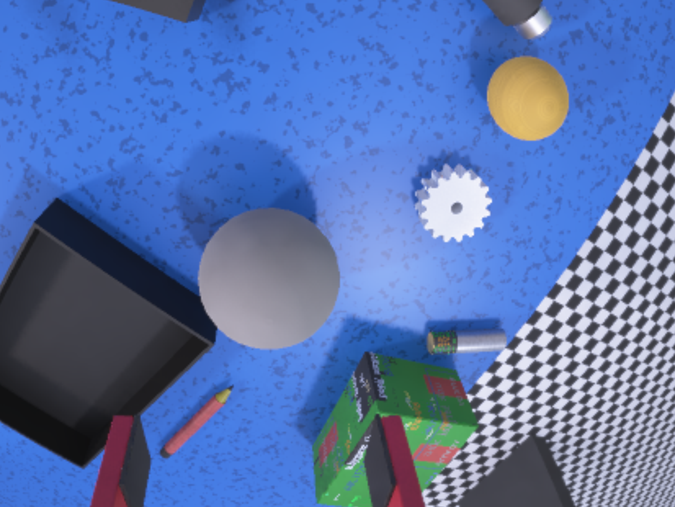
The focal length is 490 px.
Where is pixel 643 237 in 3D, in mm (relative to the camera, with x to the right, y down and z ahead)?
(1015, -56, 1397)

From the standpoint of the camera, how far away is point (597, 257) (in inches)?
55.47

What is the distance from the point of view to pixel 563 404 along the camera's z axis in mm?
1751

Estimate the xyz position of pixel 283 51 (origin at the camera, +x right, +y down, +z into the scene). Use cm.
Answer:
(-2.3, -9.2, 20.8)

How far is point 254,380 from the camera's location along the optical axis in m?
0.303

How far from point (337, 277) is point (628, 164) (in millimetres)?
193

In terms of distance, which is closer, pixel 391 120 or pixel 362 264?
pixel 391 120

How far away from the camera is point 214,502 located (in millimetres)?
373

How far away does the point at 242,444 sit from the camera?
334 millimetres

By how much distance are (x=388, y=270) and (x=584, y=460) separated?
7.596 feet

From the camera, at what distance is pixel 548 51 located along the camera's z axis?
0.723 feet

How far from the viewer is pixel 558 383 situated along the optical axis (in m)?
1.678

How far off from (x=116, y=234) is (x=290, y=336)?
0.113 meters

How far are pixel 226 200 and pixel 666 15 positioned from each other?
0.272m

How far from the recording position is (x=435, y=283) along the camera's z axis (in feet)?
0.922

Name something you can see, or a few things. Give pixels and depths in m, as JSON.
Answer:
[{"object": "gear", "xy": [445, 195], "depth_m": 0.240}, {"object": "ball", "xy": [268, 278], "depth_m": 0.194}, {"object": "tray", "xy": [80, 337], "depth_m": 0.268}, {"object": "battery", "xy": [466, 340], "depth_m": 0.290}, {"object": "box", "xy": [391, 393], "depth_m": 0.273}]
